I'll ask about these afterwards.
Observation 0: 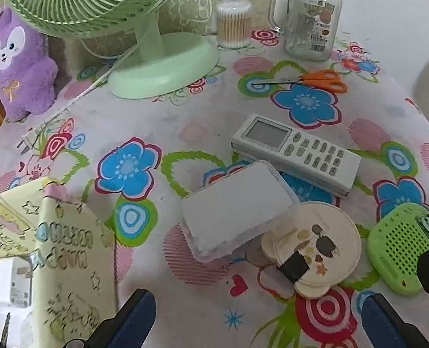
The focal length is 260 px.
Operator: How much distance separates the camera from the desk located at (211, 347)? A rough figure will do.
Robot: Roughly 16 centimetres.
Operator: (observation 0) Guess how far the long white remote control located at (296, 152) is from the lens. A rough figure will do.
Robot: Roughly 23 centimetres.
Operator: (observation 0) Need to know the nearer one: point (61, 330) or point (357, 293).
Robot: Point (61, 330).
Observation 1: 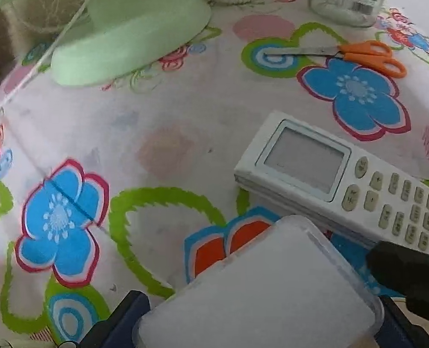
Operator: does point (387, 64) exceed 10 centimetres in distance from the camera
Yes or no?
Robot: Yes.
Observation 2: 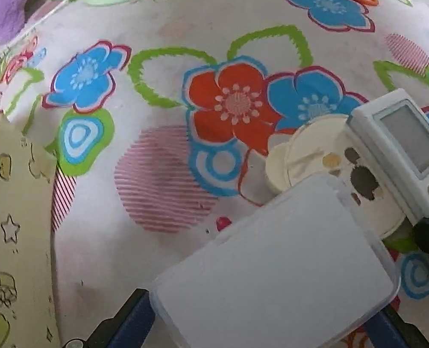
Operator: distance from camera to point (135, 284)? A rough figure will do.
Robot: Roughly 12 centimetres.
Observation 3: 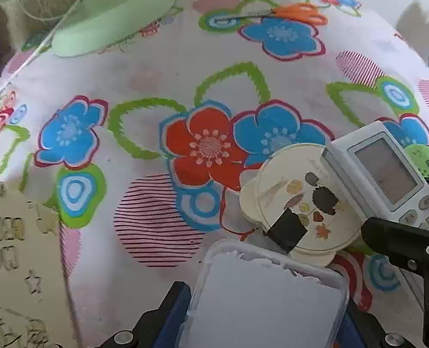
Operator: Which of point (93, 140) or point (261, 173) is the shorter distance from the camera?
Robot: Point (261, 173).
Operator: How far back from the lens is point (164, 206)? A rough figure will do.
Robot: Roughly 16 centimetres.
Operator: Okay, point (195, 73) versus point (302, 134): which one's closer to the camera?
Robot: Point (302, 134).
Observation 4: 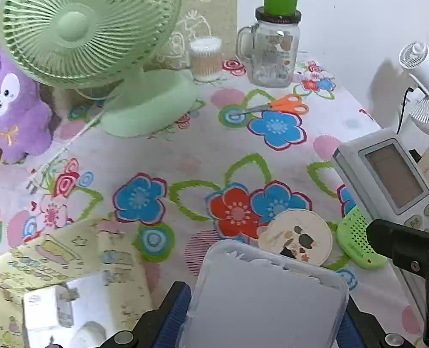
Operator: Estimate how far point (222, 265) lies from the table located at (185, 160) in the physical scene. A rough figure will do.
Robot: Roughly 27 centimetres.
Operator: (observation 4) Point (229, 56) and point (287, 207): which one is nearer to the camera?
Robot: Point (287, 207).
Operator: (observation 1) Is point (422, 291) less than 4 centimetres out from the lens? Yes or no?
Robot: No.
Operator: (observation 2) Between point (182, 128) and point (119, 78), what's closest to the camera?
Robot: Point (182, 128).
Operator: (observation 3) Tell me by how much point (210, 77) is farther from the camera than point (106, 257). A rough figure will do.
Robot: Roughly 6 centimetres.
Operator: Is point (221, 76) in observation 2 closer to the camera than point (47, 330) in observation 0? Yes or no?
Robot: No.
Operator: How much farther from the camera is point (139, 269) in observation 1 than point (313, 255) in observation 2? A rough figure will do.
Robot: 4 centimetres.
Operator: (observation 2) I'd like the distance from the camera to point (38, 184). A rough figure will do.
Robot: Roughly 13 centimetres.
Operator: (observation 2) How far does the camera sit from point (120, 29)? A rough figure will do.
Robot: Roughly 20 centimetres.
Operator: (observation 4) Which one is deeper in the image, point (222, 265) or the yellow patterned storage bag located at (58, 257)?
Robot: The yellow patterned storage bag located at (58, 257).
